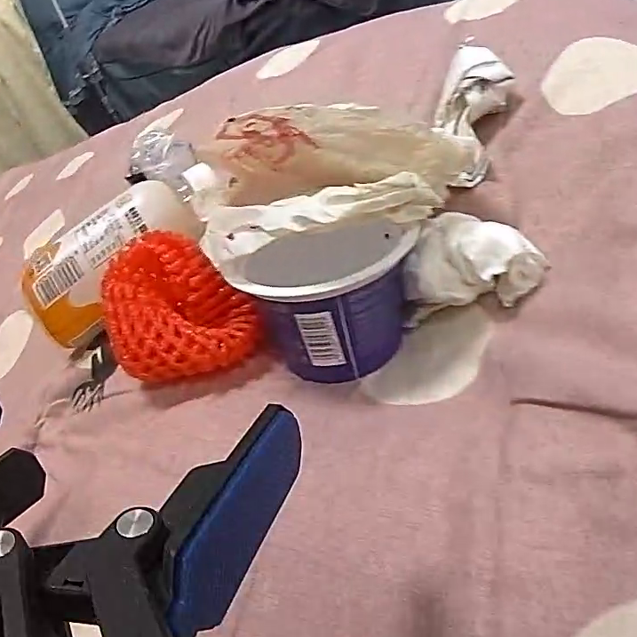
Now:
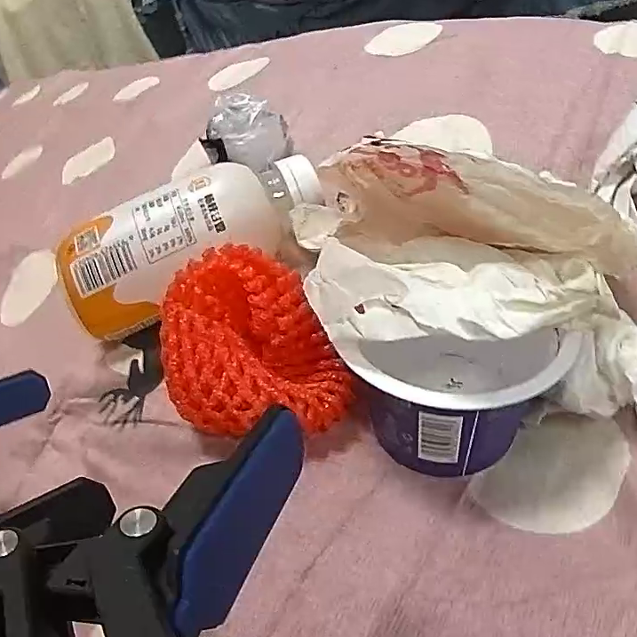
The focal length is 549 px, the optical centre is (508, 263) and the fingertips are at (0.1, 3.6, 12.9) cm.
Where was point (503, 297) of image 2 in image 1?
[326, 197]
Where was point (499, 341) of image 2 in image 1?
[327, 228]
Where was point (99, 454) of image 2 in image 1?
[74, 437]
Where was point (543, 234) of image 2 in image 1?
[385, 166]
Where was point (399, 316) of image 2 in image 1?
[256, 233]
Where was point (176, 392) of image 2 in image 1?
[119, 352]
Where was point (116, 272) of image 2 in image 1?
[69, 282]
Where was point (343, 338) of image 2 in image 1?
[224, 264]
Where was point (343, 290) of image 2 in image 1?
[222, 232]
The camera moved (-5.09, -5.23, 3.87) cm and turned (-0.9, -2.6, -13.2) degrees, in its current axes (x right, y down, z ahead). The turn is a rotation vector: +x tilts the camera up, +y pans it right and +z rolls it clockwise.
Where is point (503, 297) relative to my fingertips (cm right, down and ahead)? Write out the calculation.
In image 1: (326, 197)
Lens distortion: small
Without the rotation = (326, 197) rotated by (0.9, 2.6, 13.2) degrees = (373, 153)
Parallax in y = 153 − 297 = -144 px
Pixels from centre = 153 − 263 = -110 px
Depth = (focal length × move down − pixels from centre × move ahead) ÷ parallax = (549 × (-5.23) − (-110) × 3.87) ÷ (-144) = (-2871.27 − (-425.7)) ÷ (-144) = -2445.57 ÷ (-144) = 17.0 cm
Right of the camera = (x − centre x) × depth ÷ focal length = (503 − 508) × 17.0 ÷ 549 = -0.2 cm
Down from the camera = (y − centre y) × depth ÷ focal length = (297 − 263) × 17.0 ÷ 549 = 1.1 cm
Offset = (right, down, depth) − fingertips = (-0.2, 1.1, 17.0) − (0.1, 3.6, 12.9) = (-0.3, -2.5, 4.1) cm
Would closing now pinch that exact spot? no
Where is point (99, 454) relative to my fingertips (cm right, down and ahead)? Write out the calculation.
In image 1: (74, 437)
Lens distortion: too large to triangulate
Depth ≈ 18.9 cm
Right of the camera ≈ -19.0 cm
Down from the camera ≈ 8.8 cm
Offset = (right, down, depth) − fingertips = (-19.0, 8.8, 18.9) − (0.1, 3.6, 12.9) = (-19.1, 5.2, 6.0) cm
Would closing now pinch that exact spot? no
